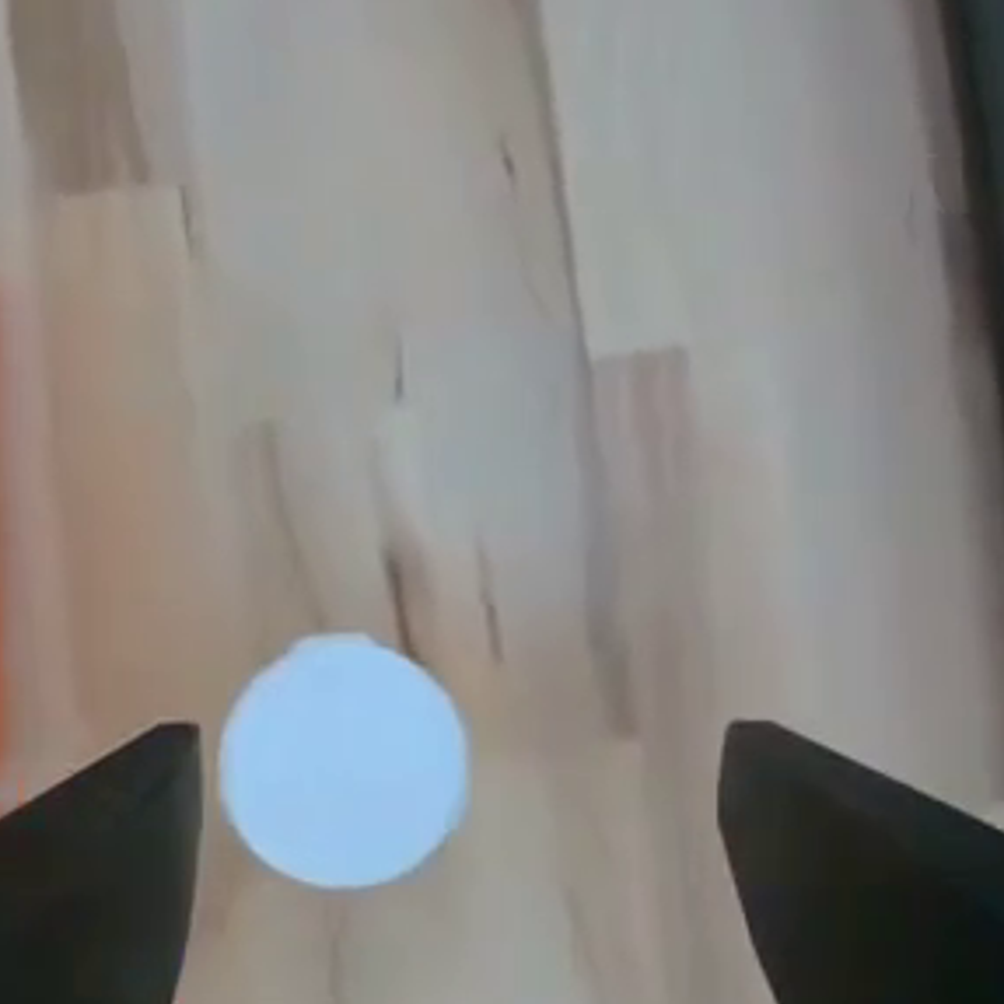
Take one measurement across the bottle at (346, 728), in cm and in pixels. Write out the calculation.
Actual size ≈ 4.6 cm
Opposite edges: (346, 634), (346, 890)
Apparent size = 890 − 634 = 256 px
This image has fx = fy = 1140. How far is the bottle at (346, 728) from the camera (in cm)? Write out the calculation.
Depth = focal length × actual size ÷ apparent size = 1140 × 4.6 ÷ 256 = 20.5 cm
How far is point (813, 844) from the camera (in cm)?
8.8
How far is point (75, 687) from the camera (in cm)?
27.5
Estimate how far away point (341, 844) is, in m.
0.204
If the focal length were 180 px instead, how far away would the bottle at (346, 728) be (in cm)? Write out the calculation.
Depth = focal length × actual size ÷ apparent size = 180 × 4.6 ÷ 256 = 3.2 cm
